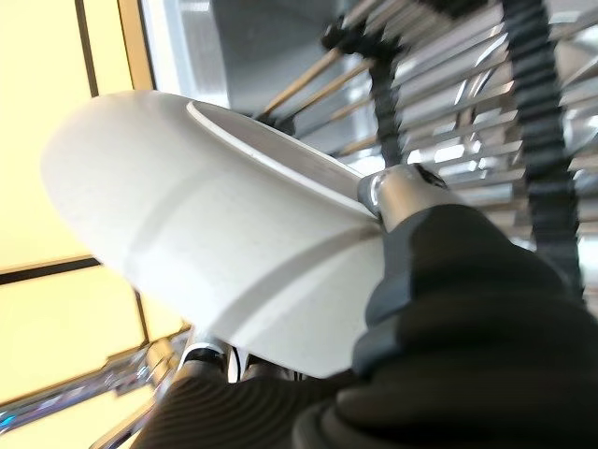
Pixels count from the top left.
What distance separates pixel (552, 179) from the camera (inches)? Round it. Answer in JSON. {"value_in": 6}
